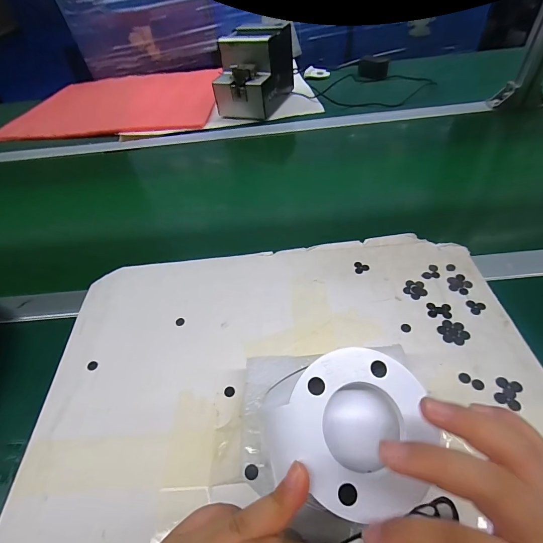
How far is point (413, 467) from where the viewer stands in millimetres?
132

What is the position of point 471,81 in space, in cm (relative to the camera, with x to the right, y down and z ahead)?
(46.8, -44.6, 74.5)

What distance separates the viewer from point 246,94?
0.700m

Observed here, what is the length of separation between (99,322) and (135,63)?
98.9 centimetres

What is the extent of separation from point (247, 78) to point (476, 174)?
64.1 centimetres

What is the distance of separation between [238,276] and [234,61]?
0.556 metres

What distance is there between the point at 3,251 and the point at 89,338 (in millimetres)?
1220

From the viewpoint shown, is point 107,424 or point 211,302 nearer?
point 107,424

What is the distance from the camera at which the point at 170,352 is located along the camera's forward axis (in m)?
0.351

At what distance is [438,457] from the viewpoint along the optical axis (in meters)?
0.132

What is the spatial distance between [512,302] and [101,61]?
128.0 cm

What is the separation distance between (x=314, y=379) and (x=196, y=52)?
1.176 m

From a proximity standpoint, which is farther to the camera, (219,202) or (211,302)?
(219,202)

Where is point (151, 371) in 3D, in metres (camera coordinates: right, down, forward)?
(-0.128, 0.106, 0.339)

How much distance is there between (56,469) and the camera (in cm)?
28.3

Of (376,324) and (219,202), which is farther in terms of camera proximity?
(219,202)

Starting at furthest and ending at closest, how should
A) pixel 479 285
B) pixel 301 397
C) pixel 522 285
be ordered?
pixel 522 285 → pixel 479 285 → pixel 301 397

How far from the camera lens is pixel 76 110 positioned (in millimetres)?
899

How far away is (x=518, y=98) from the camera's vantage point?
0.666 meters

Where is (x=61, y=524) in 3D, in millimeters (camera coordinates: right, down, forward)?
(-170, 204, 256)

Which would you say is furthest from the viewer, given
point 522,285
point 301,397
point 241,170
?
point 241,170

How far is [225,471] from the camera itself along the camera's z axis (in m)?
0.268

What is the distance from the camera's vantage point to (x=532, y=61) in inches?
24.42
